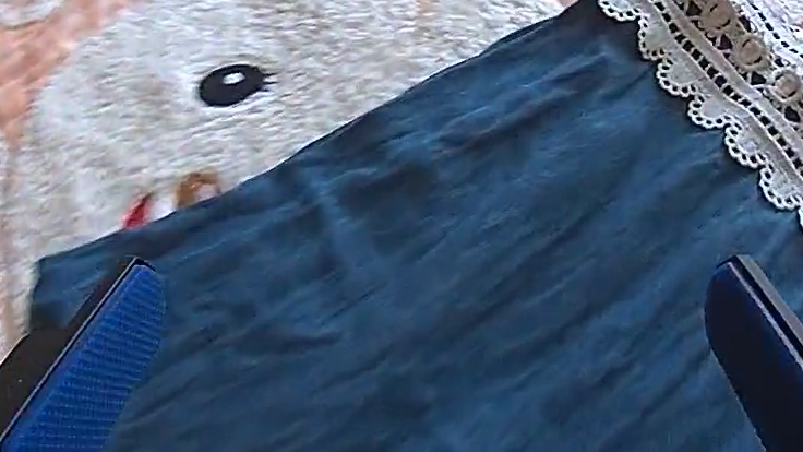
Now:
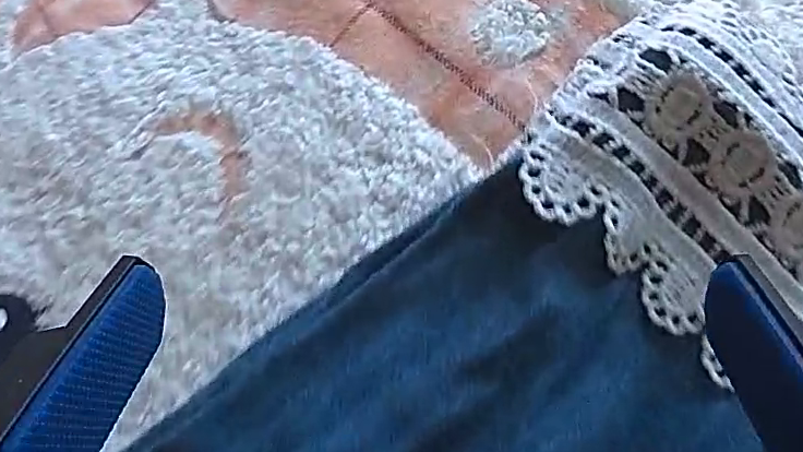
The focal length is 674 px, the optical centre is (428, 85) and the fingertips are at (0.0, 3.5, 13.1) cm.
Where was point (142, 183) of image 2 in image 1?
[361, 7]
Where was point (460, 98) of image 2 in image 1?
out of view
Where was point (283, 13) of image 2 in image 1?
out of view
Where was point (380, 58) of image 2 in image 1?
out of view
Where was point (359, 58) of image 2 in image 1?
out of view
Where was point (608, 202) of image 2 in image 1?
[641, 16]
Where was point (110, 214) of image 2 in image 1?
[336, 21]
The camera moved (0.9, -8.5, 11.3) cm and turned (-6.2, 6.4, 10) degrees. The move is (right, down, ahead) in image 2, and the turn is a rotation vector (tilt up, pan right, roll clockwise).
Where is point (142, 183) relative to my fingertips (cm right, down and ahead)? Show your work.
Match in image 1: (361, 7)
Lens distortion: significant, but it mostly cancels in the depth
Without the rotation = (361, 7) rotated by (6.2, -6.4, -10) degrees = (263, -50)
Disparity in y = -50 - 183 = -233 px
Pixels from centre = -50 - 85 = -135 px
Depth = (focal length × move down - pixels from centre × move ahead) / disparity = (674 × (-8.5) - (-135) × 11.3) / (-233) = (-5729 - (-1525.5)) / (-233) = -4203.5 / (-233) = 18.0 cm
Right of the camera ≈ -8.2 cm
Down from the camera ≈ 2.8 cm
From the fingertips = (right, down, depth) - fingertips = (-8.2, 2.8, 18.0) - (0.0, 3.5, 13.1) = (-8.2, -0.7, 4.9) cm
Is that point where the fingertips would close? no
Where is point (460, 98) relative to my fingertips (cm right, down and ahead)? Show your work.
Match in image 1: out of view, so can't triangulate
Depth ≈ 17.0 cm
Right of the camera = (x - centre x) × depth / focal length = (460 - 428) × 17.0 / 674 = 0.8 cm
Down from the camera = (y - centre y) × depth / focal length = (98 - 85) × 17.0 / 674 = 0.3 cm
From the fingertips = (right, down, depth) - fingertips = (0.8, 0.3, 17.0) - (0.0, 3.5, 13.1) = (0.8, -3.2, 3.9) cm
Is that point where the fingertips would close? no
